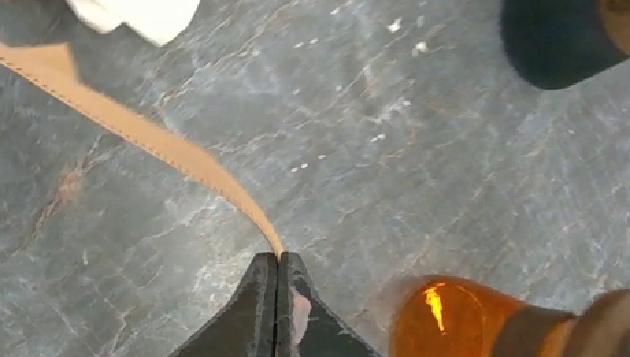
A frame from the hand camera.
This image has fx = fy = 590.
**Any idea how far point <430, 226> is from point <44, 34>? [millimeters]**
approx 263 mm

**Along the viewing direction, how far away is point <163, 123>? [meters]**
Depth: 0.317 m.

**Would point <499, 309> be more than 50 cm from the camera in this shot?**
No

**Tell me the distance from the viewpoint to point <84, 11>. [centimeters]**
27.4 cm, roughly.

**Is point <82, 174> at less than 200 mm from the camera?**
No

